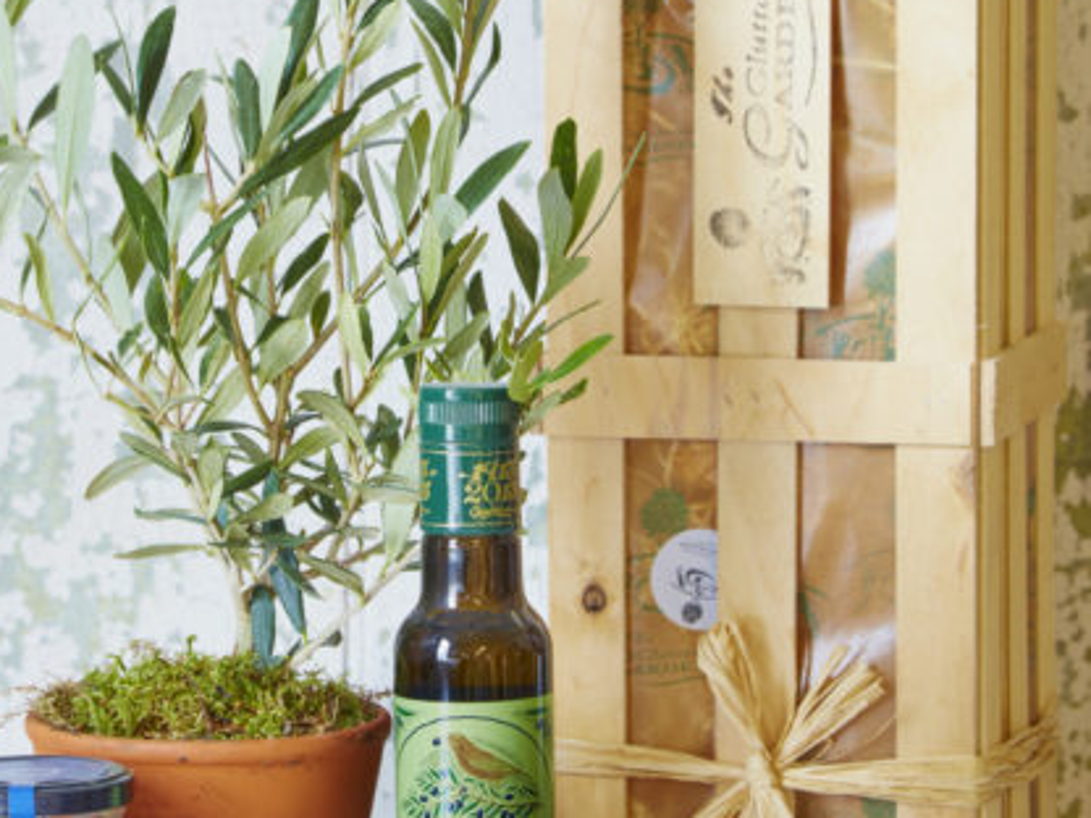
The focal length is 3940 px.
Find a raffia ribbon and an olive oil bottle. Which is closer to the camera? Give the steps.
Raffia ribbon: pixel (772, 779), depth ≈ 144.8 cm
Olive oil bottle: pixel (473, 785), depth ≈ 128.3 cm
Comparison: 128.3 < 144.8
Closer: olive oil bottle
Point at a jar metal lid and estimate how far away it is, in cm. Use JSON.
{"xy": [35, 777], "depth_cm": 127.9}
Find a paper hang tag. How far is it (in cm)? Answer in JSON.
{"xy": [764, 95], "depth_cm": 145.3}
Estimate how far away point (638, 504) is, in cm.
147.5
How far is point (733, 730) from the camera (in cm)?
145.9
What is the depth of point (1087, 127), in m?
1.710
